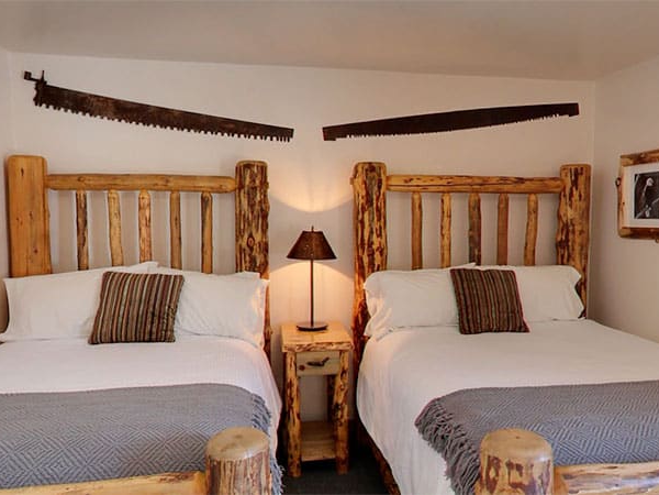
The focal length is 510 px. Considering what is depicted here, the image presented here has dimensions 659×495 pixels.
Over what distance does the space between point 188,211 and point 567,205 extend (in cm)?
215

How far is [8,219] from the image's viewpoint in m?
2.59

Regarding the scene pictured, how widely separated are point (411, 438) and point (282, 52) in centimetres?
190

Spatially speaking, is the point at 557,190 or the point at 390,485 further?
the point at 557,190

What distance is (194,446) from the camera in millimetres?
1211

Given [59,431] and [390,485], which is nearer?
[59,431]

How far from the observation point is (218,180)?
2.66 meters

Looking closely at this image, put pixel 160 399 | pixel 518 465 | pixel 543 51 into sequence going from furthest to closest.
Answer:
pixel 543 51, pixel 160 399, pixel 518 465

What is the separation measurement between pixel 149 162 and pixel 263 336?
43.8 inches

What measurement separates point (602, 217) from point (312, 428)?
211 cm

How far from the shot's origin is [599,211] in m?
3.07

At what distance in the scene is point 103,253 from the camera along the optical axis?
9.07ft

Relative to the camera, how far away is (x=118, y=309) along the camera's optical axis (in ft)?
7.39

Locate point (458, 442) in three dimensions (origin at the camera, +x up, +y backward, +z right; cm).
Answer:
(-54, -140, 36)

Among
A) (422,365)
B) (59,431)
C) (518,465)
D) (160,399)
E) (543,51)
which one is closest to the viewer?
(518,465)

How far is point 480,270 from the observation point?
103 inches

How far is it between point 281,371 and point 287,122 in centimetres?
139

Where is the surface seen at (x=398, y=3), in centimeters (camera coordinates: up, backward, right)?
(95, -198, 27)

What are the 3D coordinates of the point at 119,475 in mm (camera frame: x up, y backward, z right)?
(-492, -1111, -454)

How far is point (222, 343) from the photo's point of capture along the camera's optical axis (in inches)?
87.9

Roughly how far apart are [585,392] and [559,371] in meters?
0.26

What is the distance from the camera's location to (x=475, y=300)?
248 centimetres
